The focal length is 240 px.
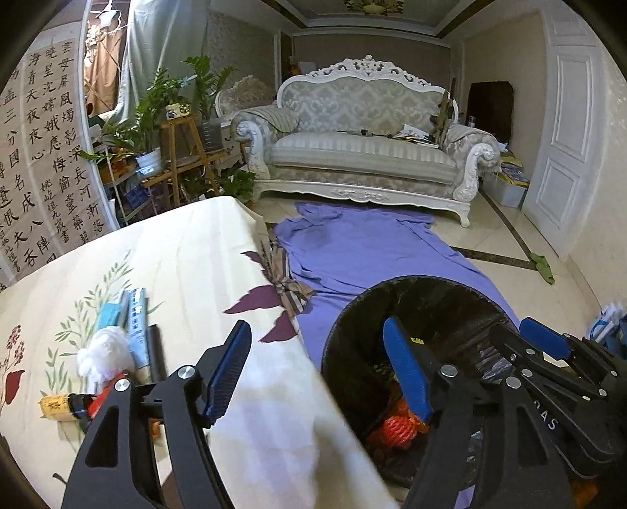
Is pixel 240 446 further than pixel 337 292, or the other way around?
pixel 337 292

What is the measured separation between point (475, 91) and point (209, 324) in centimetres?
443.7

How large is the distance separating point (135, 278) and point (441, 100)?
91.95 inches

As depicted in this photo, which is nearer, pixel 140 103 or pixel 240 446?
pixel 240 446

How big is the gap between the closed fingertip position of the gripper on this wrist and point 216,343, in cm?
8.9

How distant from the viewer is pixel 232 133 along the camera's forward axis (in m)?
1.488

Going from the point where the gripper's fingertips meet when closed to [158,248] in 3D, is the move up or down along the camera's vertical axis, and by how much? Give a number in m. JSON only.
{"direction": "up", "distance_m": 0.055}

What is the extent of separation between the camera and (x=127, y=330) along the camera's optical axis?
0.164 m

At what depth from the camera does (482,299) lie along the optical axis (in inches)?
11.10

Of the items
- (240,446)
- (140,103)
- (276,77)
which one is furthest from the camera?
(276,77)

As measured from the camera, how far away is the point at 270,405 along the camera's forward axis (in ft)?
0.434

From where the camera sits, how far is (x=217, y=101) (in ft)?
7.565

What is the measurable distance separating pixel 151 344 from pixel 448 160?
1674 millimetres

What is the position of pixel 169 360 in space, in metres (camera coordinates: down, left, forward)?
(0.076, 0.116, 0.152)

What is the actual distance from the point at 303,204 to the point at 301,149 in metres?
0.405

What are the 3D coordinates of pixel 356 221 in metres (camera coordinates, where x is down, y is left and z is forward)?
(-0.262, -0.253, 1.502)

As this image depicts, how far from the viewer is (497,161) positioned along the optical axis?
1.184 meters

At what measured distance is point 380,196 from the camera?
1543 mm

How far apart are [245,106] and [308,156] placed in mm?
2142

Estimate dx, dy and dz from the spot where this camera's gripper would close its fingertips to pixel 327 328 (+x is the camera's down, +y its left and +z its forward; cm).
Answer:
(21.6, -3.9, 77.1)

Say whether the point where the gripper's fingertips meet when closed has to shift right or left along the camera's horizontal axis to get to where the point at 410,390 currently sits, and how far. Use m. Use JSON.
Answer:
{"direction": "right", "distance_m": 0.036}

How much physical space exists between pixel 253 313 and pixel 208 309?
0.043 m

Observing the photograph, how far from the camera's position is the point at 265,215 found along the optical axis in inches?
63.42

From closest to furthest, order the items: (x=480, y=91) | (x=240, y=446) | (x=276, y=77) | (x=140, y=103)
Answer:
(x=240, y=446) < (x=140, y=103) < (x=480, y=91) < (x=276, y=77)

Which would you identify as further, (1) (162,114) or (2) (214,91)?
(2) (214,91)

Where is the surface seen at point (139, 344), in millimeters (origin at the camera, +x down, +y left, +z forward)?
(69, 151, 155)

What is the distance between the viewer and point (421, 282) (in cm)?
31.8
